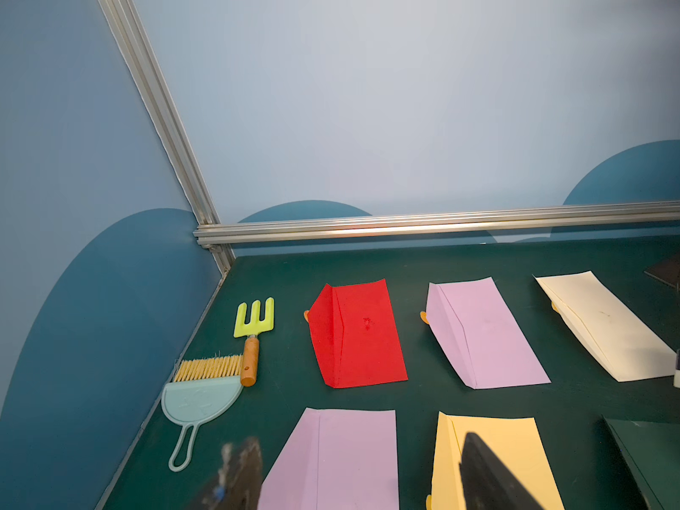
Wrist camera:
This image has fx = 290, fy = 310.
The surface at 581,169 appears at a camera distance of 0.542 m.
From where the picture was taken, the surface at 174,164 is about 0.575 m away.
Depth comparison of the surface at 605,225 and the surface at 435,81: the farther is the surface at 605,225.
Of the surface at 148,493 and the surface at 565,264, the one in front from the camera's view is the surface at 148,493.
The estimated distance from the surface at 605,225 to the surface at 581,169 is 0.136 m.
